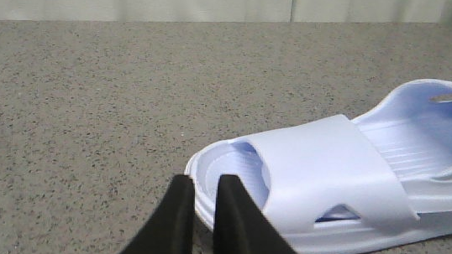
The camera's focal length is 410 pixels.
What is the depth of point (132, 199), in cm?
29.5
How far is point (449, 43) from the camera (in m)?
0.61
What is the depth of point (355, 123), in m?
0.32
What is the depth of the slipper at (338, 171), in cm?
27.3
